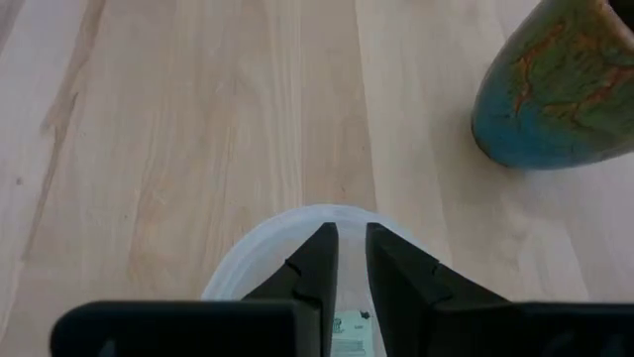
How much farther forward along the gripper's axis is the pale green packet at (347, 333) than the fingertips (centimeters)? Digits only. 3.0
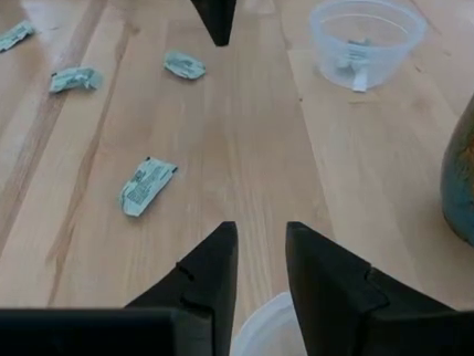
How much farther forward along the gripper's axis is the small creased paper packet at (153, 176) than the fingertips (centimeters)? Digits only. 17.0
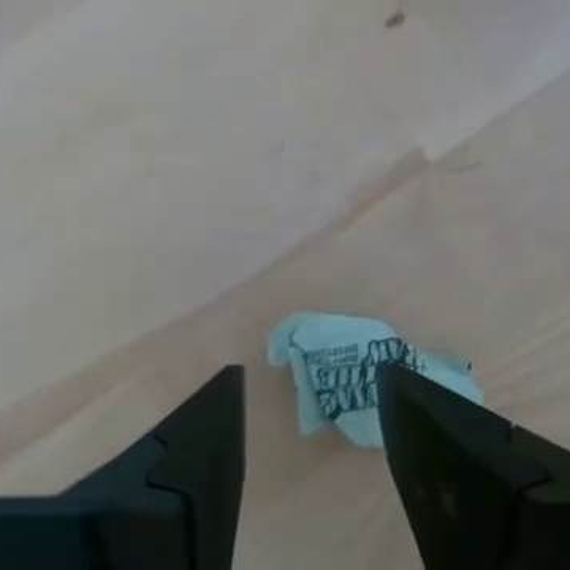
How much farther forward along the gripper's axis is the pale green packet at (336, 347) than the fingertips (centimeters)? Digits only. 1.4
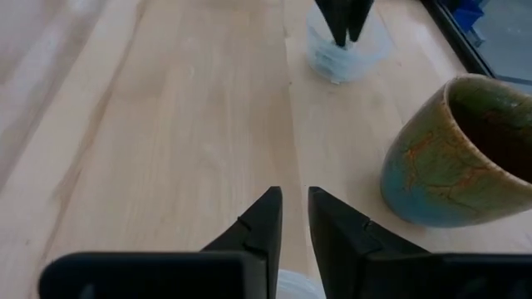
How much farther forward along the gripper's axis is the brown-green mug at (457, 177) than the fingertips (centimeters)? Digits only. 6.0
